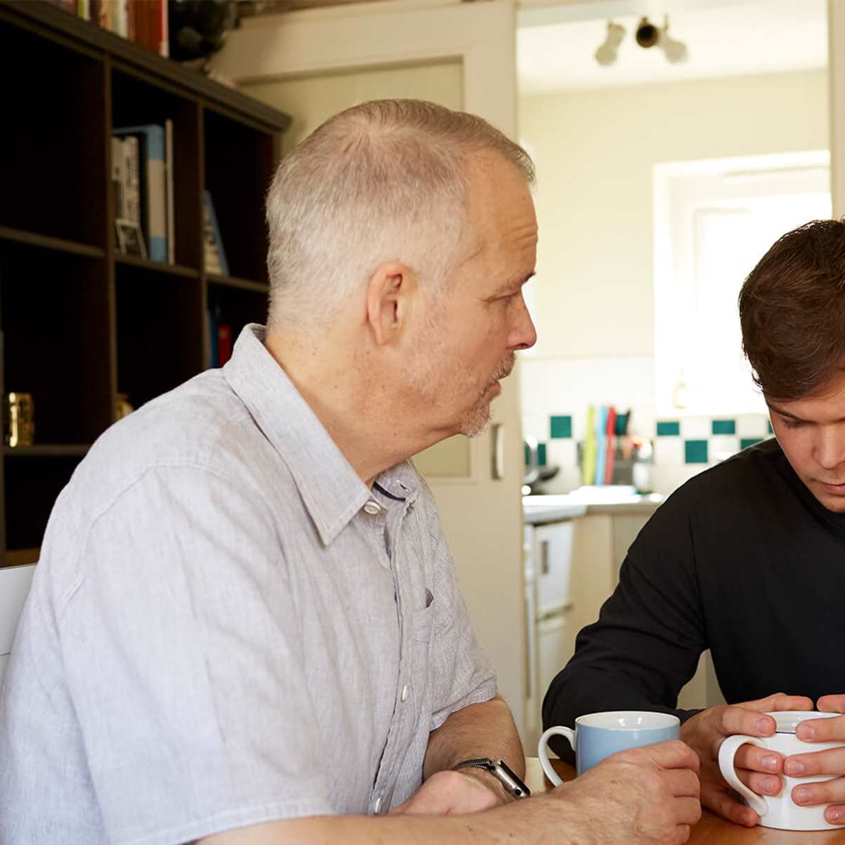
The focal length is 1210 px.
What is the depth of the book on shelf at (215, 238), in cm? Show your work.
Edge pixels: (206, 190), (217, 275)
Physical size ≈ 23.3 cm
Size in pixels = √((217 − 206)² + (275 − 190)²) = 86 px
Depth = focal length × physical size / size in pixels = 1210 × 23.3 / 86 = 327.8 cm
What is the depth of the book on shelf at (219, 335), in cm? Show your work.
Edge pixels: (218, 304), (218, 367)
Physical size ≈ 17.3 cm
Size in pixels = 367 − 304 = 63 px
Depth = focal length × physical size / size in pixels = 1210 × 17.3 / 63 = 332.3 cm
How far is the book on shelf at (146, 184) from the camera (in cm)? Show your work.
Edge pixels: (149, 123), (151, 260)
Physical size ≈ 34.0 cm
Size in pixels = √((151 − 149)² + (260 − 123)²) = 137 px
Depth = focal length × physical size / size in pixels = 1210 × 34.0 / 137 = 300.3 cm
